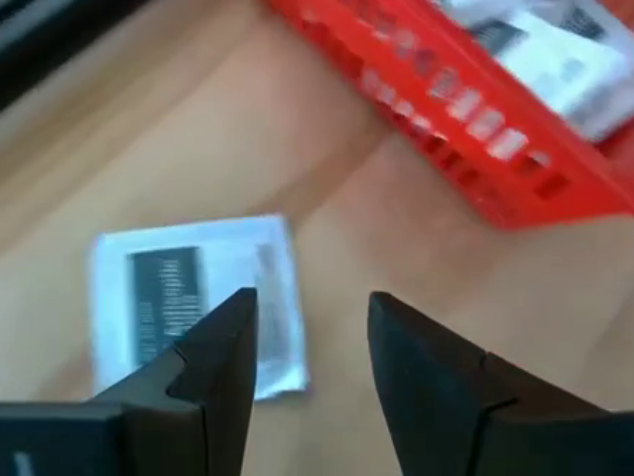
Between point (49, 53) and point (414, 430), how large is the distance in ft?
0.480

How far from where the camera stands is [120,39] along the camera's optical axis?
0.480 feet

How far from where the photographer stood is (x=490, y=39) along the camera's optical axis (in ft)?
0.454

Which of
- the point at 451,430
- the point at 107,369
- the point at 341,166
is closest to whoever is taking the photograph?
the point at 451,430

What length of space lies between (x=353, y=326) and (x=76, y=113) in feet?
0.343

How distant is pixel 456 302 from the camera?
0.134 m

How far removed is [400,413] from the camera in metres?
0.089

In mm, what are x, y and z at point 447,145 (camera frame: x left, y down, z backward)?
(-36, -26, -130)

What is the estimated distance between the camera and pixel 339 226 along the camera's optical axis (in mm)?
137

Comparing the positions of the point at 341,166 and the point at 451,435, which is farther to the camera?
the point at 341,166

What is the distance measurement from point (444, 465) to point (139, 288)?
0.283 feet

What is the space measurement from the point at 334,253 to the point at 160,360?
7.3 centimetres

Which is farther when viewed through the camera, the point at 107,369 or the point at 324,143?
the point at 324,143

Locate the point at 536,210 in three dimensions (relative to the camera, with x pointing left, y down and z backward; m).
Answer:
(-0.055, -0.007, -0.122)

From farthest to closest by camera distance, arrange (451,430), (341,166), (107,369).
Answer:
1. (341,166)
2. (107,369)
3. (451,430)

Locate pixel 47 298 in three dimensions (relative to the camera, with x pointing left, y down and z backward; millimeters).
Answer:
(72, 16, -118)

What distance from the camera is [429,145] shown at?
0.454 ft

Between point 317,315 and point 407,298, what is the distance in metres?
0.026

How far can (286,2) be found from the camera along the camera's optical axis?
14.5 cm

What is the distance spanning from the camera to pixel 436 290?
0.442 ft

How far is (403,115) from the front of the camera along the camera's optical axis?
5.39 inches

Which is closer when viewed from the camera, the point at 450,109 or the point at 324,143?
the point at 450,109

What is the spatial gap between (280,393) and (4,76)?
12.2 centimetres
